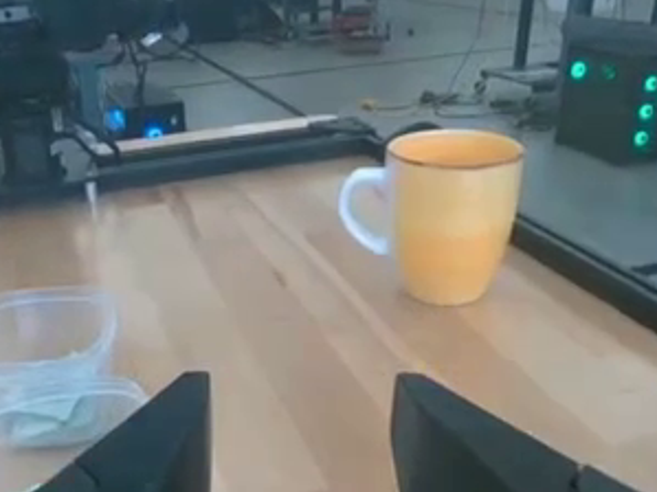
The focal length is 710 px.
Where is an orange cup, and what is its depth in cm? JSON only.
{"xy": [449, 176], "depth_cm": 44.4}
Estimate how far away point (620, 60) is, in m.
3.669
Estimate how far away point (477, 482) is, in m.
0.075
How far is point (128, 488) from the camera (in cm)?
6.7
